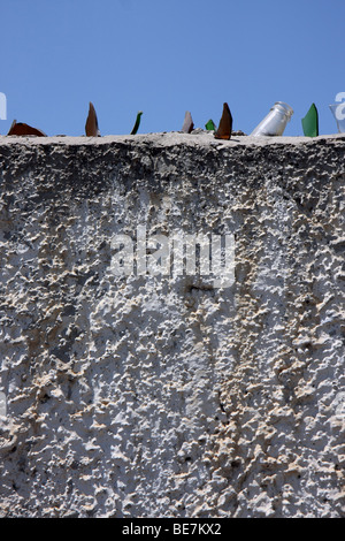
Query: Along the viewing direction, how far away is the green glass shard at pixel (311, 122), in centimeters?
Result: 137.9 cm.
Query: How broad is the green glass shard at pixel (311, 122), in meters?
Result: 0.025 m.
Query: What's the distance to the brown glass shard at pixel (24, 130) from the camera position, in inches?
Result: 55.1 in.
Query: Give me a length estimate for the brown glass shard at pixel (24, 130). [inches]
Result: 2.2 in.
